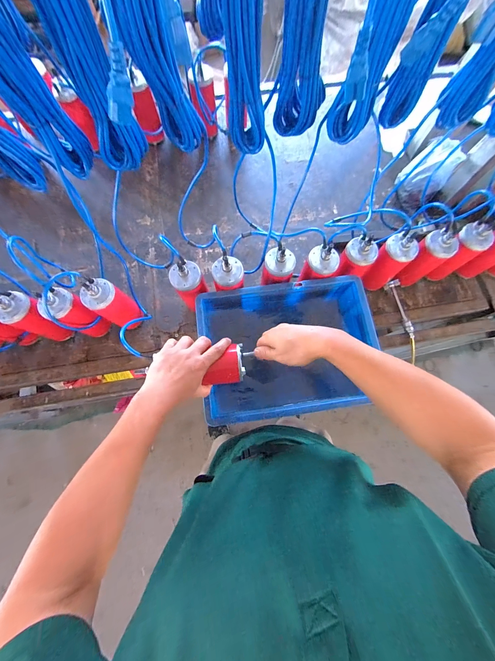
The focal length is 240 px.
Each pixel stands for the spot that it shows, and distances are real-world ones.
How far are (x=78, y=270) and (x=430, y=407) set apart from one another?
3.005 ft

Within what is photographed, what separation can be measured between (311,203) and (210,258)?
1.282 ft

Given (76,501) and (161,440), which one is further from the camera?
(161,440)

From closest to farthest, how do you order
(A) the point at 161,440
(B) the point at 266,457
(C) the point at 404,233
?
1. (B) the point at 266,457
2. (C) the point at 404,233
3. (A) the point at 161,440

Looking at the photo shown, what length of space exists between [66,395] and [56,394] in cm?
2.5

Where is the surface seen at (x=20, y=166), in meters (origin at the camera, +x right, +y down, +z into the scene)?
(-0.389, -0.281, 0.413)

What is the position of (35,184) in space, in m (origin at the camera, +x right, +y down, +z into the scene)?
(-0.397, -0.273, 0.452)

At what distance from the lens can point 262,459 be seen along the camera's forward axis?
15.95 inches

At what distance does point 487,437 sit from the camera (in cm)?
28.6

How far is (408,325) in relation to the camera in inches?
26.89

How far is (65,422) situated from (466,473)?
168.7 cm

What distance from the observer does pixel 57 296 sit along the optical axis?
54.3 centimetres

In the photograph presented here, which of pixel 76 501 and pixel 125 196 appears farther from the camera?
pixel 125 196

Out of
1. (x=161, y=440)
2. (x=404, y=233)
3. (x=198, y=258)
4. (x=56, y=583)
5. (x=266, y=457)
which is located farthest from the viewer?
(x=161, y=440)

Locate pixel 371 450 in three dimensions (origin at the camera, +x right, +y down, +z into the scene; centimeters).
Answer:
(65.4, 63.1, 127.1)

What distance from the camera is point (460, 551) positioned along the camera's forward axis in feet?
0.636

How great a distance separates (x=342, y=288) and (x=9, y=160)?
0.702m

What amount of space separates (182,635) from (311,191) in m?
1.021

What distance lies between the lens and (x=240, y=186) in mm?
844

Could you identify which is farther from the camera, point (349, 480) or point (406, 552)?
point (349, 480)

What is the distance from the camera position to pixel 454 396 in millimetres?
308

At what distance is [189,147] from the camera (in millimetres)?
441

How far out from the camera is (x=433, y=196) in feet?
2.545
